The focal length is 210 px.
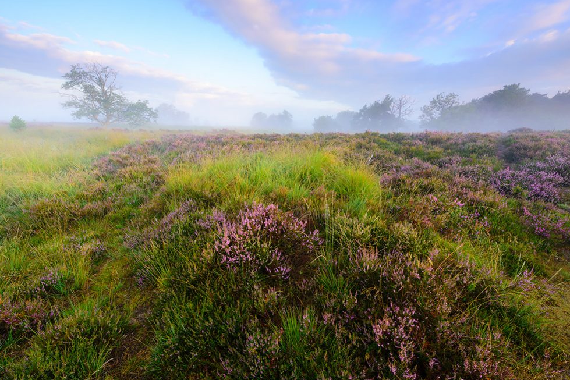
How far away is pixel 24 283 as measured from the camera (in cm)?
238

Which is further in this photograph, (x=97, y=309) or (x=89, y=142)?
(x=89, y=142)

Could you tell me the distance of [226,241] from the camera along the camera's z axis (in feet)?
7.57

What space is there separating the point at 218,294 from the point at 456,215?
12.8 feet

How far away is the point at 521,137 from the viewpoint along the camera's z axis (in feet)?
43.3

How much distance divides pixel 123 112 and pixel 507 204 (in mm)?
61901

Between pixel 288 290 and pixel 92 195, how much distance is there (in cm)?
515

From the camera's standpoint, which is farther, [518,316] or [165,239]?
[165,239]

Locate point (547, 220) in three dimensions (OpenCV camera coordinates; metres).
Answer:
(4.38, 0.52, 3.55)

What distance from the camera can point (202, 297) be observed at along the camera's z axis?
1.98 m

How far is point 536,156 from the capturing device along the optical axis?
324 inches

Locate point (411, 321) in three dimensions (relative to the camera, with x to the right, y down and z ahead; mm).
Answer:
(935, 975, 1572)

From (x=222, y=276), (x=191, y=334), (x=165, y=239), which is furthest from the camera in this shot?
(x=165, y=239)

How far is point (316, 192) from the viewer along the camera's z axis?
3908 millimetres

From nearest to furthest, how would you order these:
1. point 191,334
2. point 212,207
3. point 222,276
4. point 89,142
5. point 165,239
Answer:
point 191,334 → point 222,276 → point 165,239 → point 212,207 → point 89,142

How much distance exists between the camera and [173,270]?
228 centimetres

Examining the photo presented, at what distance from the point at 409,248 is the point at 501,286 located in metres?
0.80

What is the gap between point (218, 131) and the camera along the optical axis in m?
32.7

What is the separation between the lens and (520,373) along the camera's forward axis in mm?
1517

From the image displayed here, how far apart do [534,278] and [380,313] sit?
2333 mm

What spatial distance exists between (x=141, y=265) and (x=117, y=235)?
1292mm

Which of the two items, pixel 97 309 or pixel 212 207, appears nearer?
pixel 97 309

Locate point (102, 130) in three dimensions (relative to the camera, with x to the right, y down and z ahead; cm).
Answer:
(-2342, -771, 2680)
